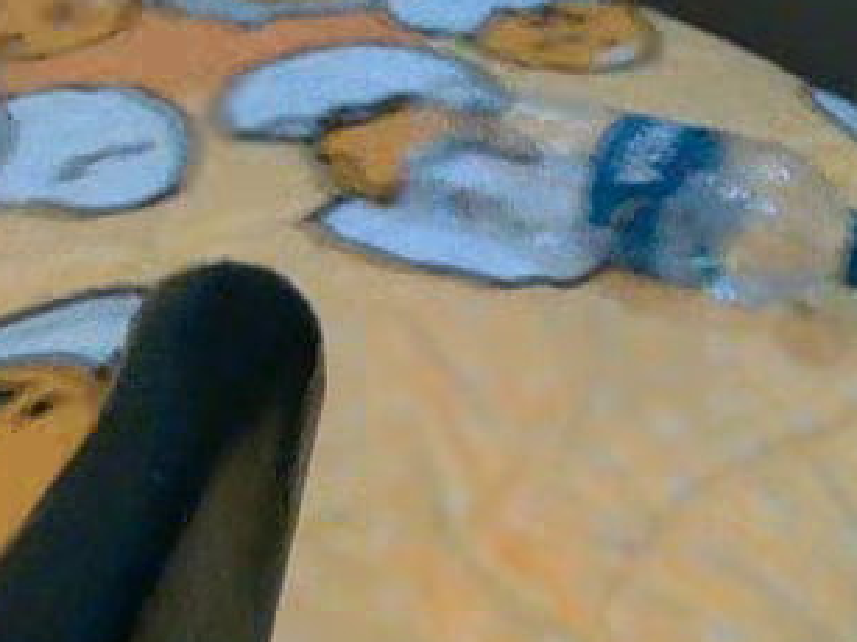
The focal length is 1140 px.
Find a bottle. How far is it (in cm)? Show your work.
Pixel: (696, 207)
Opposite edges: (631, 269), (675, 125)
Size in pixels = √((675 − 631)² + (269 − 125)²) = 151 px
Actual size ≈ 5.8 cm
Depth = focal length × actual size ÷ size in pixels = 1140 × 5.8 ÷ 151 = 43.8 cm
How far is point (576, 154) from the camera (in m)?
0.520
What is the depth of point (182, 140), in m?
0.512
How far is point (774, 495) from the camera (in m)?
0.358
